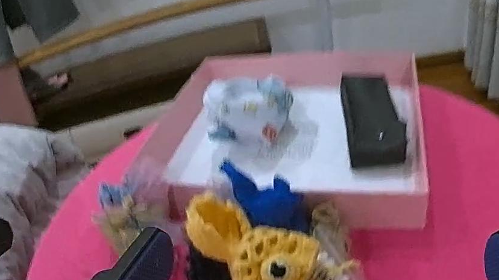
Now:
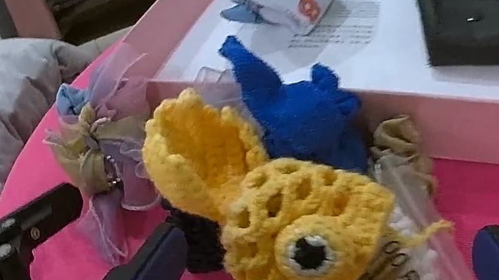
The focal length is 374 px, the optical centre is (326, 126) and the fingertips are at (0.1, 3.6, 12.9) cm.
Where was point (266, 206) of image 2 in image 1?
[255, 249]
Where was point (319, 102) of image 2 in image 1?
[279, 197]
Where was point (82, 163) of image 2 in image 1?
[125, 235]
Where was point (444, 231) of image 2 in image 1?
[354, 266]
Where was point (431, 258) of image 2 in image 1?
[346, 279]
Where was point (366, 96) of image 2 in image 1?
[306, 194]
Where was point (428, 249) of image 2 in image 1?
[344, 275]
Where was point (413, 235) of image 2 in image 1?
[335, 267]
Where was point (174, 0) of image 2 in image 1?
[173, 120]
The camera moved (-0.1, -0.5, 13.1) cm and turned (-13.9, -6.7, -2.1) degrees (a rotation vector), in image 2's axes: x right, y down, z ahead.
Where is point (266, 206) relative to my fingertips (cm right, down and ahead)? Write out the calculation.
Same point in image 1: (255, 249)
Lens distortion: too large to triangulate
Depth by eye ≈ 11.9 cm
Right of the camera = (x − centre x) × depth / focal length = (266 − 326) × 11.9 / 374 = -1.9 cm
Down from the camera = (y − centre y) × depth / focal length = (206 − 126) × 11.9 / 374 = 2.5 cm
From the fingertips = (right, down, depth) − fingertips = (-1.9, 2.5, 11.9) − (0.1, 3.6, 12.9) = (-2.0, -1.1, -1.0) cm
Between the fingers? maybe
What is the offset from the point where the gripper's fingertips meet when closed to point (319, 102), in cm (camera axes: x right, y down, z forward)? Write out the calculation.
Same point in image 1: (279, 197)
Lens distortion: small
Corrected for the turn = (279, 197) rotated by (13.9, 6.7, 2.1) degrees = (323, 104)
Shift in x = 323 − 319 = 4 px, too small to triangulate
Depth by eye ≈ 15.7 cm
Right of the camera = (x − centre x) × depth / focal length = (319 − 326) × 15.7 / 374 = -0.3 cm
Down from the camera = (y − centre y) × depth / focal length = (102 − 126) × 15.7 / 374 = -1.0 cm
From the fingertips = (right, down, depth) − fingertips = (-0.3, -1.0, 15.7) − (0.1, 3.6, 12.9) = (-0.4, -4.6, 2.8) cm
Between the fingers? no
